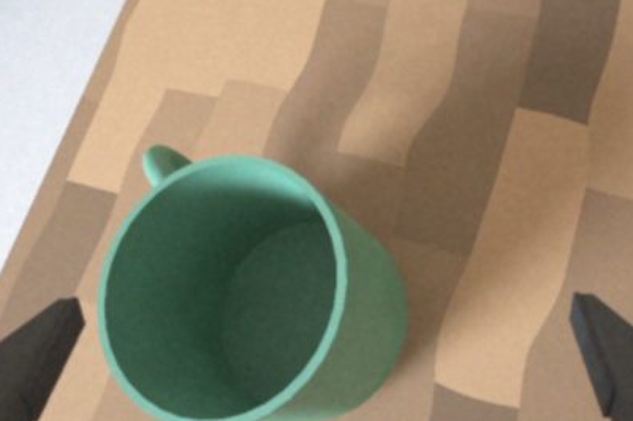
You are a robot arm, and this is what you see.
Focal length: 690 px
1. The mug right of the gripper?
no
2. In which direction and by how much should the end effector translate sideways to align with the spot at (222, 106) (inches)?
left: 2.7 inches
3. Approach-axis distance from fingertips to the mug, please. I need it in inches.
approximately 5.4 inches
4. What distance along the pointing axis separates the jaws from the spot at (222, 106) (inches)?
approximately 8.8 inches
